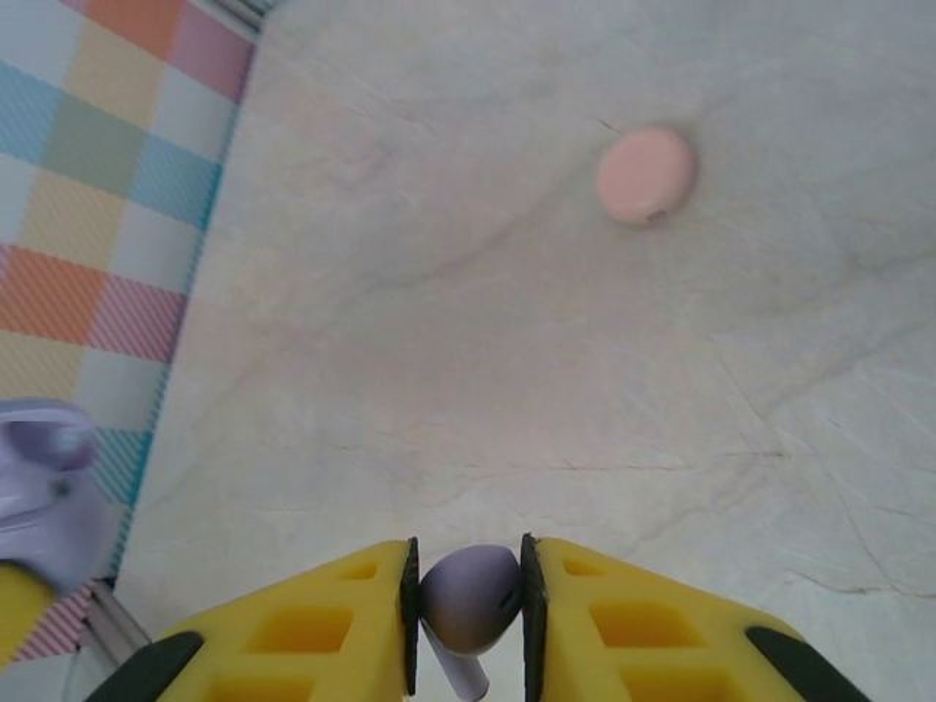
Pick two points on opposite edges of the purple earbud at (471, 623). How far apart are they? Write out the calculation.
Physical span ≈ 1.3 cm
Endpoints: (423, 623), (509, 623)
Apparent span = 509 − 423 = 86 px
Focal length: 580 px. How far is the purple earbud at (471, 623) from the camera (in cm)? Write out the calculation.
Depth = focal length × physical span ÷ apparent span = 580 × 1.3 ÷ 86 = 8.8 cm
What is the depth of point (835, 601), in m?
0.210
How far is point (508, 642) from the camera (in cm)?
29.3
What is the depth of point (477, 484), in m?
0.331
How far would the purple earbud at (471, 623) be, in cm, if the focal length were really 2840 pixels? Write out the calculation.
Depth = focal length × physical span ÷ apparent span = 2840 × 1.3 ÷ 86 = 42.9 cm
